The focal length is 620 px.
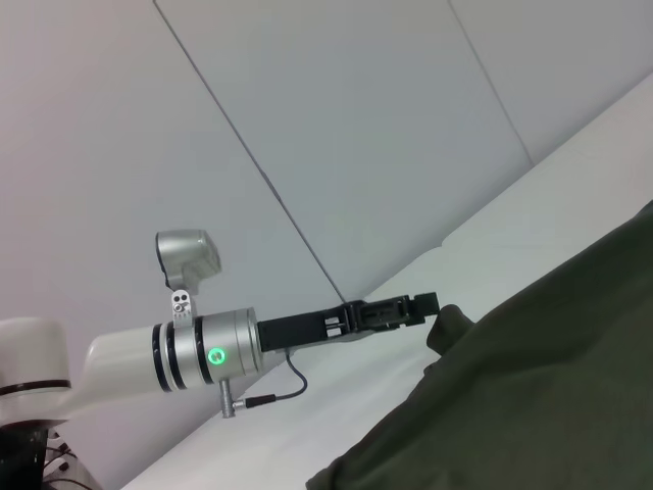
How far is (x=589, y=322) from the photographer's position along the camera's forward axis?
0.49m

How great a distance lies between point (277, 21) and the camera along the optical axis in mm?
841

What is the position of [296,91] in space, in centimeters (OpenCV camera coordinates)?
(-5.0, -21.8, 86.0)

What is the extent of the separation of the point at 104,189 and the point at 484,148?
1.858 ft

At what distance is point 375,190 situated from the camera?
913 mm

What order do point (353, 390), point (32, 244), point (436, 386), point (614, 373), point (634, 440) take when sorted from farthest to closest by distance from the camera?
point (32, 244) → point (353, 390) → point (436, 386) → point (614, 373) → point (634, 440)

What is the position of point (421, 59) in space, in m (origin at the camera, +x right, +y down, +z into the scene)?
(0.134, -0.280, 0.924)

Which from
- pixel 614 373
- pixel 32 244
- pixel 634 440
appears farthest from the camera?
pixel 32 244

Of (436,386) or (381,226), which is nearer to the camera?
(436,386)

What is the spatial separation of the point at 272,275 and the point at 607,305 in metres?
0.47

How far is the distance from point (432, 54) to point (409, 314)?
0.50m

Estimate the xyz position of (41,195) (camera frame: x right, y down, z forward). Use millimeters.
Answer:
(-352, -64, 755)

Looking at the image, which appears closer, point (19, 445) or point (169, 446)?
point (19, 445)

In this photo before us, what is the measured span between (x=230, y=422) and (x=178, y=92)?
423 millimetres

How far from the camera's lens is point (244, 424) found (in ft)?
2.38

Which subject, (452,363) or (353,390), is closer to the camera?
(452,363)

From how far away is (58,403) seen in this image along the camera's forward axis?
1.619 ft

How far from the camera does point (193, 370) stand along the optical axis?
1.684 ft

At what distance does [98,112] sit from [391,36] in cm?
42.2

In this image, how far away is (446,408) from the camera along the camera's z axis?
0.48m

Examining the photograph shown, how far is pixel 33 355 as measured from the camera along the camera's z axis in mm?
492

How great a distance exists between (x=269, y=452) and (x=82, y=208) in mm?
385

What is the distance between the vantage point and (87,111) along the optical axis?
0.77 m
